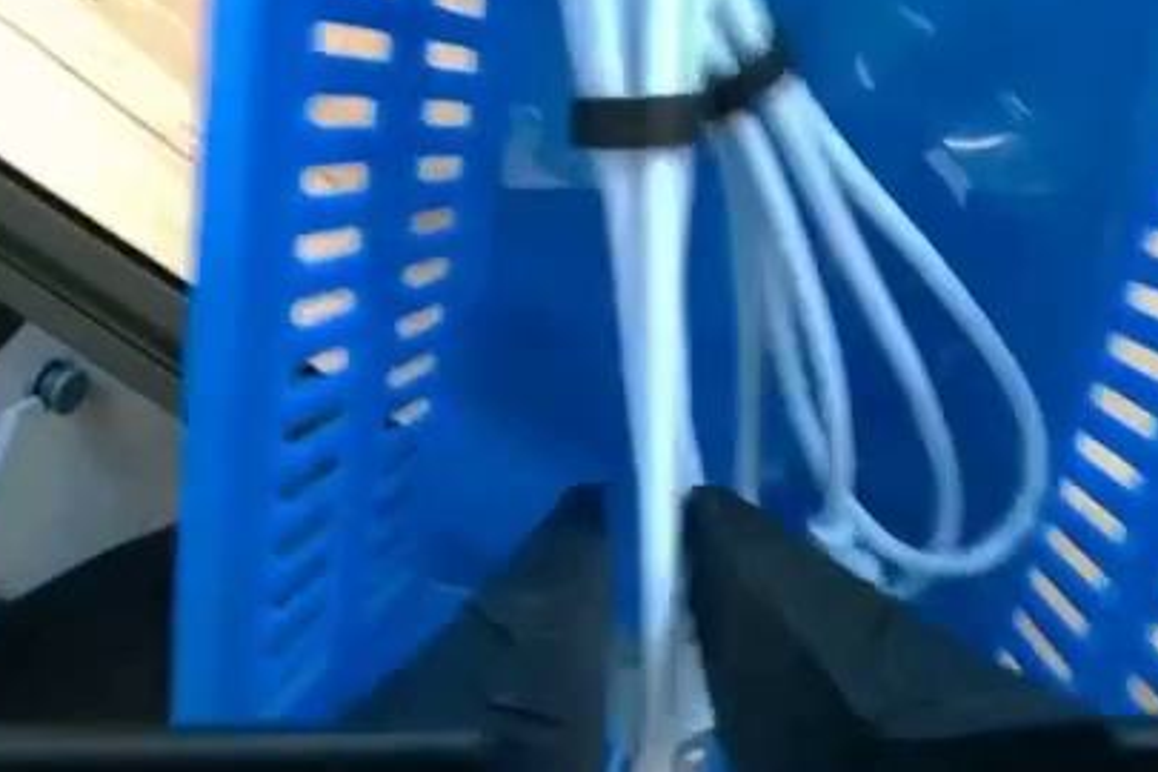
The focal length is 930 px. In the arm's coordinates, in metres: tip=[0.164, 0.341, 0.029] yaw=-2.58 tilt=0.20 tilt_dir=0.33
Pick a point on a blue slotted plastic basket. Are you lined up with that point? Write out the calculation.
Blue slotted plastic basket: at (330, 275)
Going straight down, the gripper lands at: (690, 391)
Offset right in the picture ≈ -0.041 m
Offset up in the picture ≈ 0.027 m
Picture right, in the arm's axes = (cos(yaw), sin(yaw)) = (cos(-2.58), sin(-2.58)) = (-0.846, -0.533)
Picture up, in the arm's axes = (-sin(yaw), cos(yaw)) = (0.533, -0.846)
Move = offset right * picture right + offset up * picture up = -0.041 * (-0.846, -0.533) + 0.027 * (0.533, -0.846) = (0.049, -0.001) m
Target = tip + move = (0.164, 0.341) + (0.049, -0.001) = (0.213, 0.340) m
Distance to move = sqrt(0.049^2 + (-0.001)^2) = 0.049 m
Lined up (within 0.02 m)? 0.049 >= 0.02, so no
